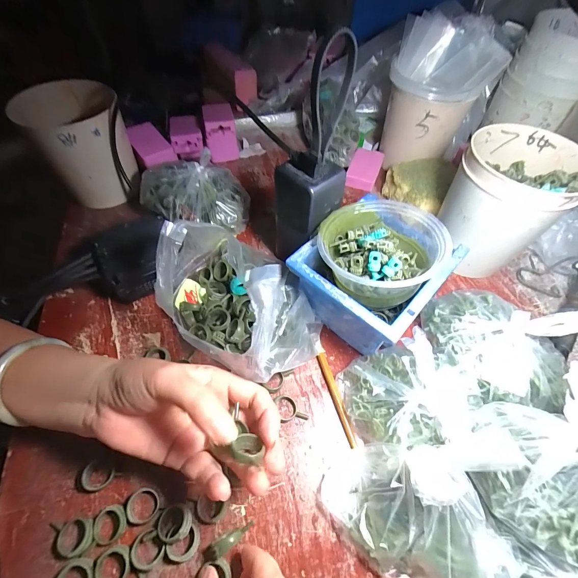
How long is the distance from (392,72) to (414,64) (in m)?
0.06

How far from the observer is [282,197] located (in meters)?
0.31

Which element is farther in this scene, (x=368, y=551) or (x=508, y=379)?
(x=508, y=379)

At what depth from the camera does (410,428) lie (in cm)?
24.9

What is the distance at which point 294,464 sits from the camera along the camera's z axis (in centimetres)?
26.4

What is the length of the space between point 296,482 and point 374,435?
0.252ft

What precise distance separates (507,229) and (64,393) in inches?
16.57

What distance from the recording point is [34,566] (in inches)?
8.67

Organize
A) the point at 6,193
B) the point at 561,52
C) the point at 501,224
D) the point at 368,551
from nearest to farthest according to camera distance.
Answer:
1. the point at 368,551
2. the point at 501,224
3. the point at 561,52
4. the point at 6,193

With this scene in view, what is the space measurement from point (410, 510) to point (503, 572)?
0.07m

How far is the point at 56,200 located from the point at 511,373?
6.073 ft

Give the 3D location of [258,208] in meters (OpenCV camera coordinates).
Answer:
(-0.045, -0.119, 0.451)

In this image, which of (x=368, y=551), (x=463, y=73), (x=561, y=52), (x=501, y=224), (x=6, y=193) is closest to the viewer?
(x=368, y=551)

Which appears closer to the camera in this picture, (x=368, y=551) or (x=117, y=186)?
(x=368, y=551)

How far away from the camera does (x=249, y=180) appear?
0.48 m

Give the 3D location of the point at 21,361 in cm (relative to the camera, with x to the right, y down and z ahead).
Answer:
(-21.7, 5.9, 24.8)

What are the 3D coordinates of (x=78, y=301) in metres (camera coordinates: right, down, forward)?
(-0.237, 0.015, 0.345)

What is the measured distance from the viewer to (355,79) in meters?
0.54

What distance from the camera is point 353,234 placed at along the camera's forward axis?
11.59 inches

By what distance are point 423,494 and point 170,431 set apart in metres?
0.18

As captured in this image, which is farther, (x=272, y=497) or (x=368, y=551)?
(x=272, y=497)

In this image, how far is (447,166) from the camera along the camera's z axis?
0.44 metres

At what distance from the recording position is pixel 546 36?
0.36 meters
